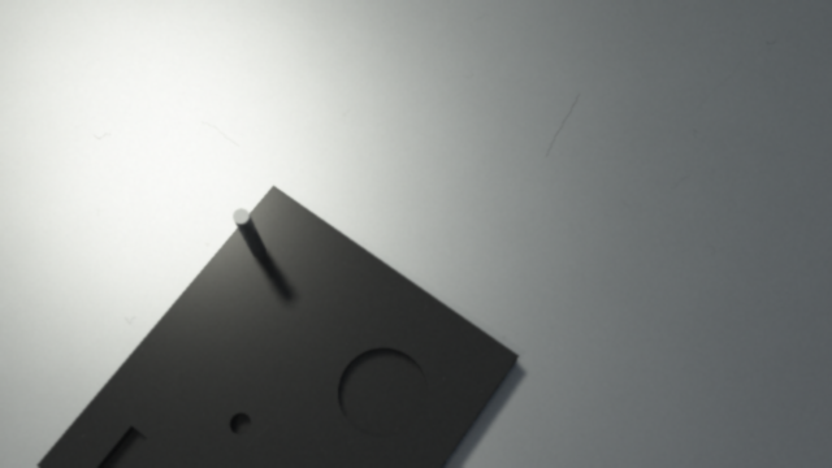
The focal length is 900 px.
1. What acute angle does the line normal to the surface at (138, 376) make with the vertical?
About 0°.
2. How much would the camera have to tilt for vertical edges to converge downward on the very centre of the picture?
About 20°.
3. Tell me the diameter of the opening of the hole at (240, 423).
About 0.007 m.
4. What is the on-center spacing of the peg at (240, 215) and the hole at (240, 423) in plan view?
About 0.058 m.
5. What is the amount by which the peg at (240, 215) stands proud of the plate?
About 0.033 m.
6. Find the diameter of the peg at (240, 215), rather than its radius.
About 0.005 m.
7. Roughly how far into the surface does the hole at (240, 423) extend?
About 0.005 m.
